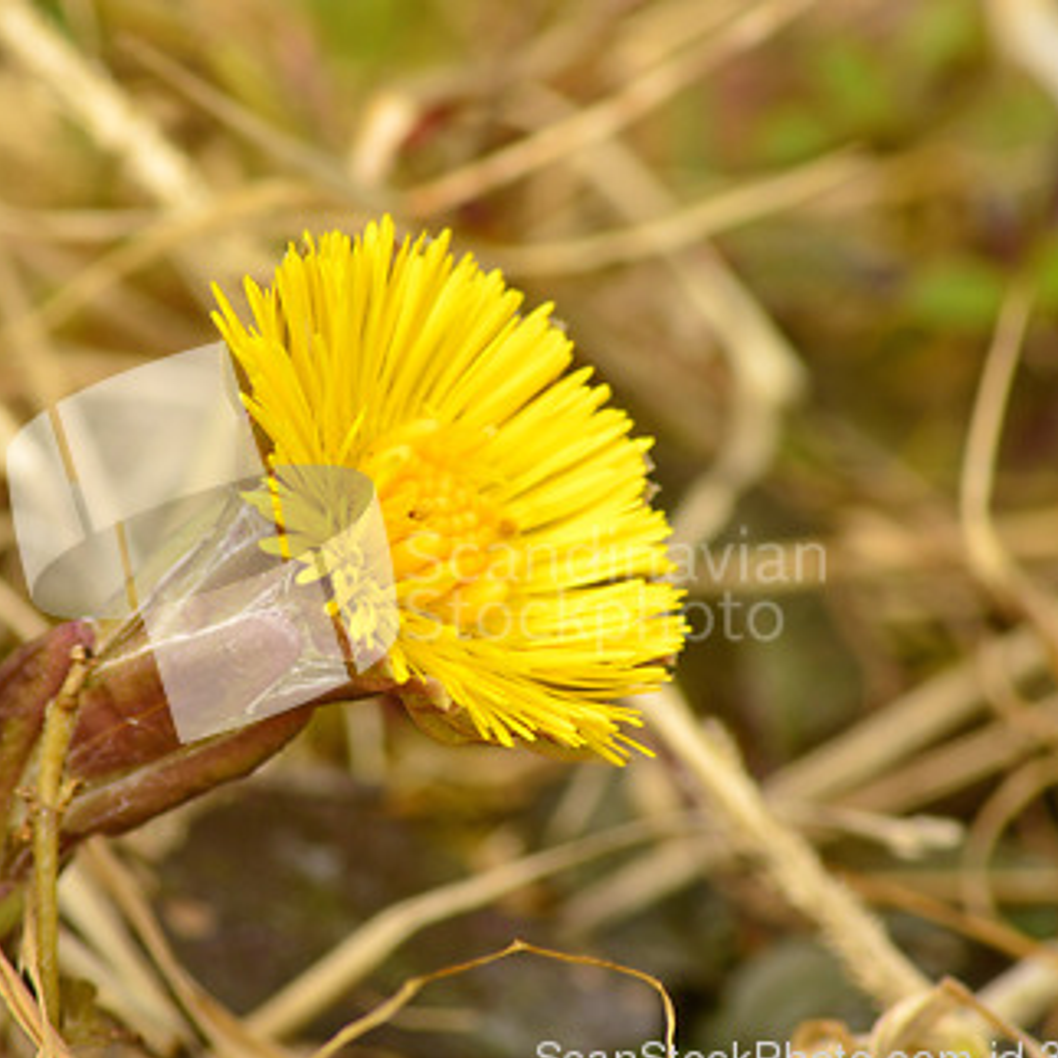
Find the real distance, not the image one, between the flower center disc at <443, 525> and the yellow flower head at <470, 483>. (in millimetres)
4 mm.

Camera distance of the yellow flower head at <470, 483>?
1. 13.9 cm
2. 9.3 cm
2

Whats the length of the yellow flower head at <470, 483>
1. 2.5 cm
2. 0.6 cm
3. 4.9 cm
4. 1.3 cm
1

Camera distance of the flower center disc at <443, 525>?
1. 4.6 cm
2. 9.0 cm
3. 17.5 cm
2

